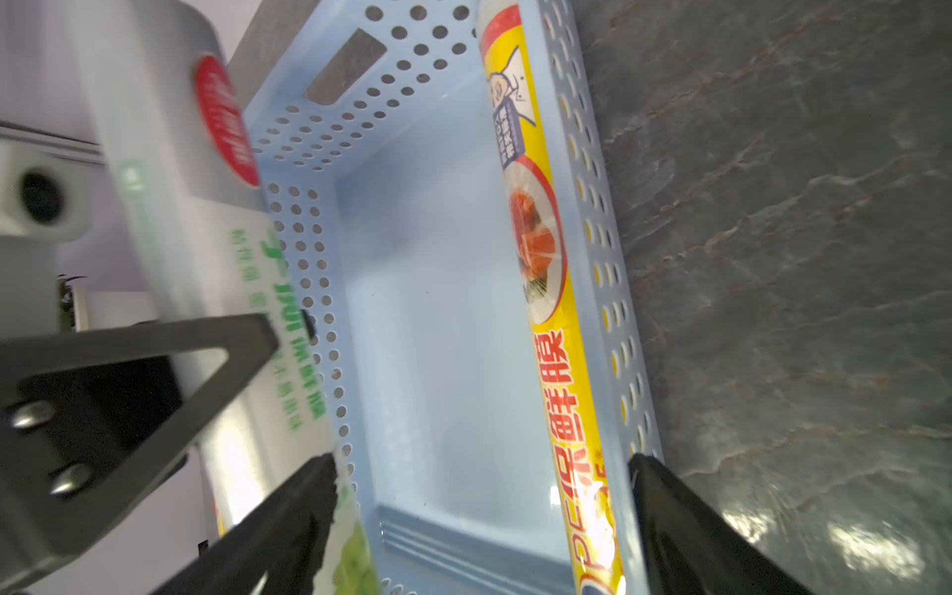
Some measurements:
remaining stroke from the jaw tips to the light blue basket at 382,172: 209 millimetres.
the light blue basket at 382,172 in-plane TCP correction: 76 millimetres left, 49 millimetres up.
